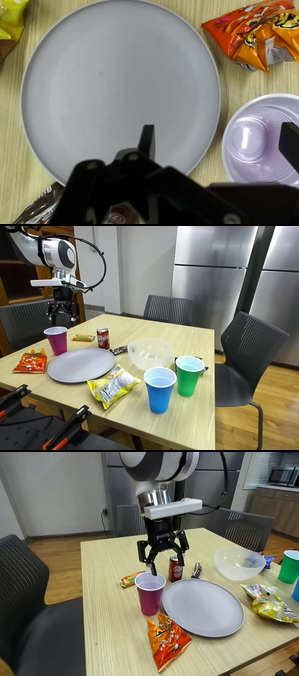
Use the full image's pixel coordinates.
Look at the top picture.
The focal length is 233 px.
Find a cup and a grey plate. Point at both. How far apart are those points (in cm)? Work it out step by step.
Cup: pixel (248, 138), depth ≈ 29.6 cm
Grey plate: pixel (120, 74), depth ≈ 31.6 cm
Gap in the image plane ≈ 18.7 cm
Depth gap = 31.6 − 29.6 = 2.0 cm
Distance = √(gap in the image plane² + depth gap²) = √(18.7² + 2.0²) = 18.8 cm
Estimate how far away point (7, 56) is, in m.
0.335
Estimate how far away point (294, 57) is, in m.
0.243
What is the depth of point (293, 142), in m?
0.139
